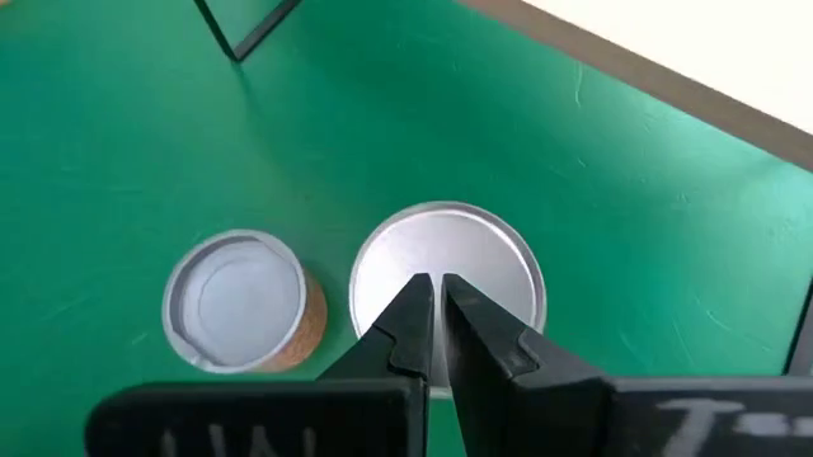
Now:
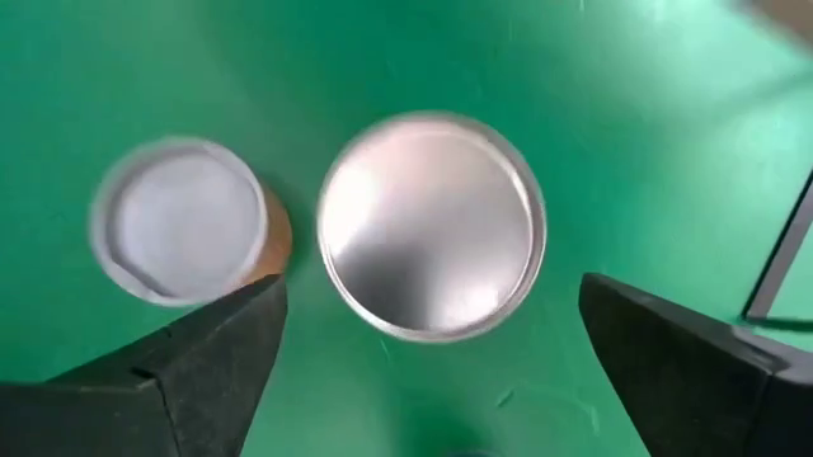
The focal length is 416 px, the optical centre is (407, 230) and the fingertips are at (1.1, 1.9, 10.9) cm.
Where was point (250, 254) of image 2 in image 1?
[293, 326]
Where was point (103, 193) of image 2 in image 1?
[172, 276]
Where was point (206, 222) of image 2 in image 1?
[255, 299]
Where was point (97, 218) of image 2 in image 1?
[167, 296]
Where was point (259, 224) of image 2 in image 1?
[300, 299]
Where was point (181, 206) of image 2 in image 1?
[236, 286]
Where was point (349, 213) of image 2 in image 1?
[378, 285]
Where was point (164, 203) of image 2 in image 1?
[223, 284]
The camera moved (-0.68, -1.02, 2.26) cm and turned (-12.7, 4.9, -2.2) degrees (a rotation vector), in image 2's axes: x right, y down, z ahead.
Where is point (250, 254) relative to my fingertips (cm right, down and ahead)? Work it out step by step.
Same point in image 1: (293, 326)
Lens distortion: small
With the camera's turn undone = (293, 326) rotated by (12.7, -4.9, 2.2) degrees = (255, 228)
Shift in y = 228 - 254 = -26 px
Pixels from centre = 228 - 230 = -2 px
Depth = (focal length * move down - pixels from centre * move ahead) / shift = (416 * (-1.02) - (-2) * 2.26) / (-26) = (-424.32 - (-4.52)) / (-26) = -419.8 / (-26) = 16.1 cm
Right of the camera = (x - centre x) * depth / focal length = (250 - 407) * 16.1 / 416 = -6.1 cm
Down from the camera = (y - centre y) * depth / focal length = (254 - 230) * 16.1 / 416 = 0.9 cm
Offset = (right, down, depth) - fingertips = (-6.1, 0.9, 16.1) - (1.1, 1.9, 10.9) = (-7.2, -1.0, 5.2) cm
Would closing now pinch that exact spot? no
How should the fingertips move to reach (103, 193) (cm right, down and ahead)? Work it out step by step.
Same point in image 1: (172, 276)
Lens distortion: small, but the parallax is too slight for a reliable depth
Estimated depth: about 16.0 cm
Right of the camera = (x - centre x) * depth / focal length = (103 - 407) * 16.0 / 416 = -11.7 cm
Down from the camera = (y - centre y) * depth / focal length = (193 - 230) * 16.0 / 416 = -1.4 cm
Offset = (right, down, depth) - fingertips = (-11.7, -1.4, 16.0) - (1.1, 1.9, 10.9) = (-12.8, -3.3, 5.1) cm
Would closing now pinch that exact spot? no
